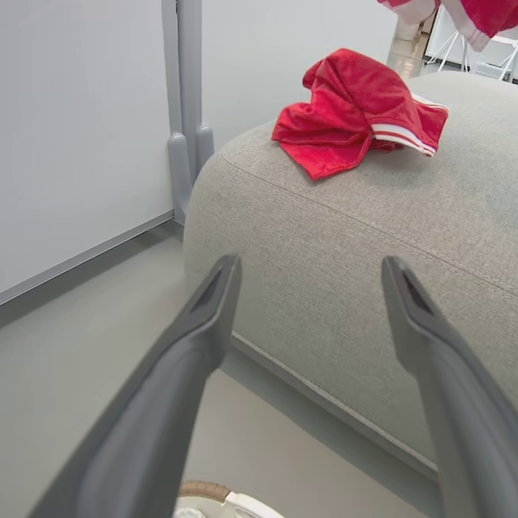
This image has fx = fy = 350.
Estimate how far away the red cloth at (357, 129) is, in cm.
34.2
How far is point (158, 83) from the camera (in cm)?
58.4
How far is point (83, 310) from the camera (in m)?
0.587
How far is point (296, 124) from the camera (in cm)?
38.1
